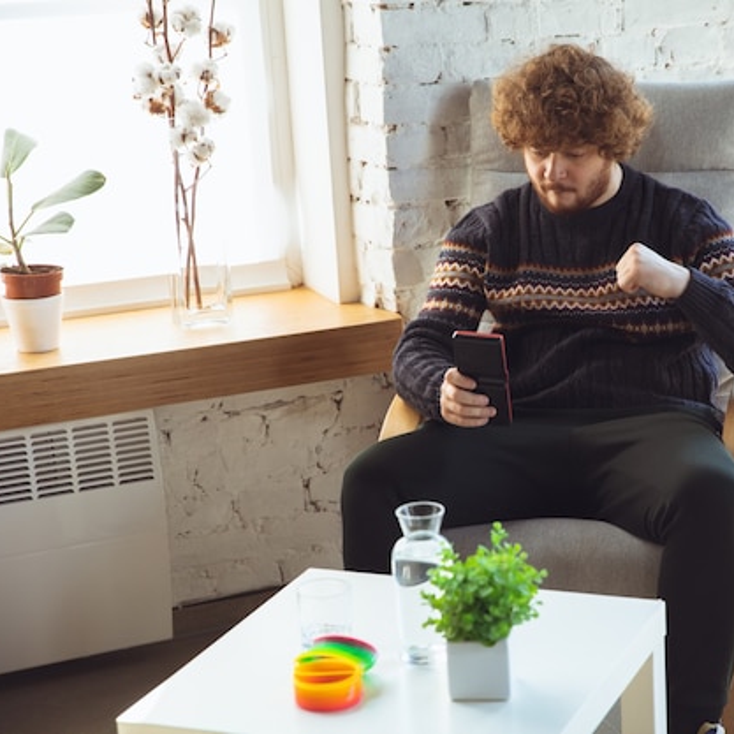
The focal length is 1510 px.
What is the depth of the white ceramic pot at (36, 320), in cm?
268.2
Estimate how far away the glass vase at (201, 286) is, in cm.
282.4
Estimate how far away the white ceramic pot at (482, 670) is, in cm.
165.2
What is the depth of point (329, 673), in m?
1.678
